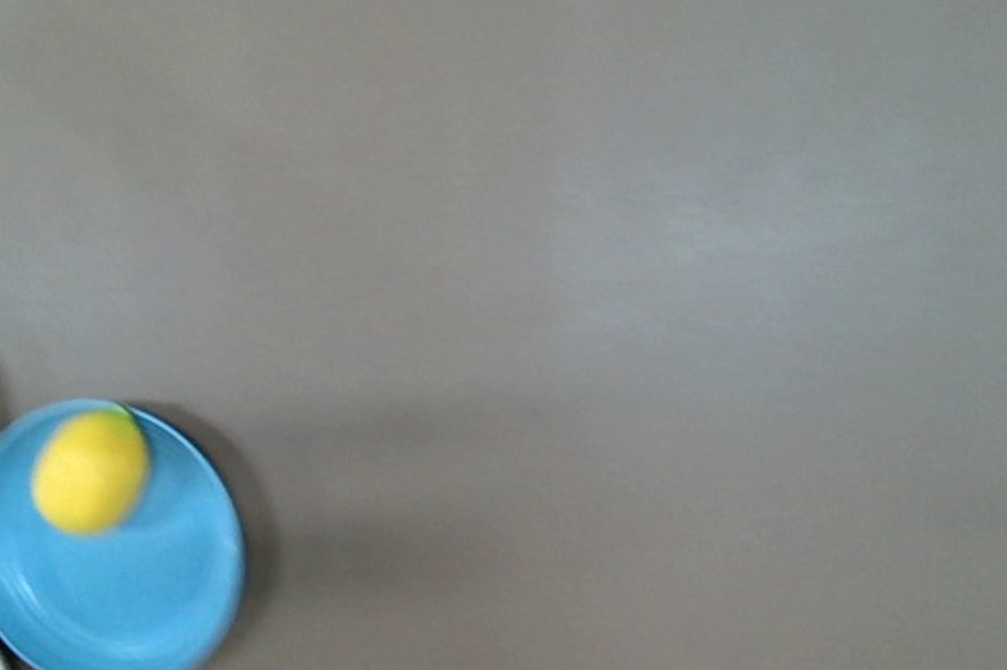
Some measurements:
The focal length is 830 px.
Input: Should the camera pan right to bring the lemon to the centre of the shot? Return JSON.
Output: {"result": "no"}
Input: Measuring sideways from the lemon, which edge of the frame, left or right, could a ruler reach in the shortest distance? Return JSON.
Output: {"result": "left"}
